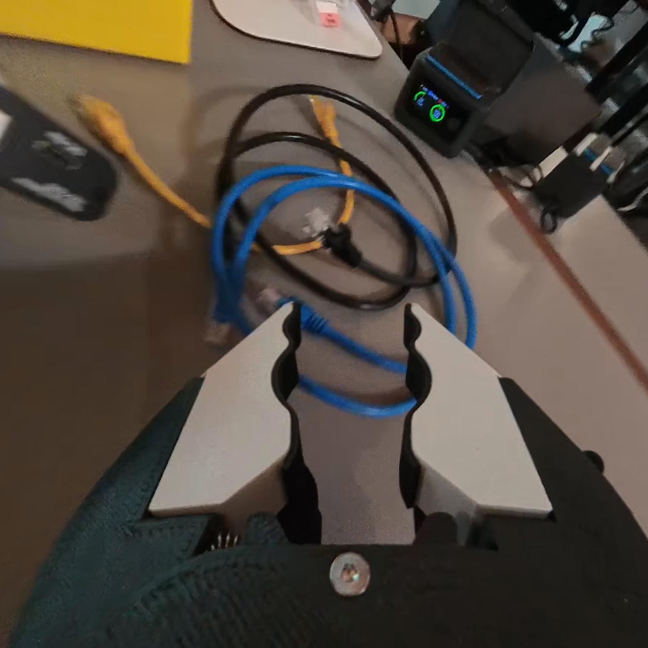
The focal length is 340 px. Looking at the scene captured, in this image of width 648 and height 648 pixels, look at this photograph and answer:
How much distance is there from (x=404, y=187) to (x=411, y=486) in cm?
26.0

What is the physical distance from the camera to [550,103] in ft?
1.158

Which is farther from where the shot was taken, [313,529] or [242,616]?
[313,529]

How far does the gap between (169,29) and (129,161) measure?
10.2 centimetres

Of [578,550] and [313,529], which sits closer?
[578,550]

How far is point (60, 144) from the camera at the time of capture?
0.102 meters

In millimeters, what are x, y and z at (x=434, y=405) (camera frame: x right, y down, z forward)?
(28, 20, 82)

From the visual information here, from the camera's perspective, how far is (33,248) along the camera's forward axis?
0.575 ft

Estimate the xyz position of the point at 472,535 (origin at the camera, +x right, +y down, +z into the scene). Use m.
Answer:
(0.029, 0.041, 0.062)

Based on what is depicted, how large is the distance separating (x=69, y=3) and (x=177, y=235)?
151 millimetres

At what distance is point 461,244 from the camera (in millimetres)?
271

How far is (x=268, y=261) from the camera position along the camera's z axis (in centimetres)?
21.0

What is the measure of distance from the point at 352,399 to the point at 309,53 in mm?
325

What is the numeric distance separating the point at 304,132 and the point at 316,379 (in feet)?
0.658

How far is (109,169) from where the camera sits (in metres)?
0.115

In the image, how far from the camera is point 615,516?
0.055 m

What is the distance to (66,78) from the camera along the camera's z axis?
0.230 meters

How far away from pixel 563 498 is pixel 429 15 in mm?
609

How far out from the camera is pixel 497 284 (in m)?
0.262

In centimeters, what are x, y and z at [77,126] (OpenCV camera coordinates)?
(-13.9, -11.2, 21.5)
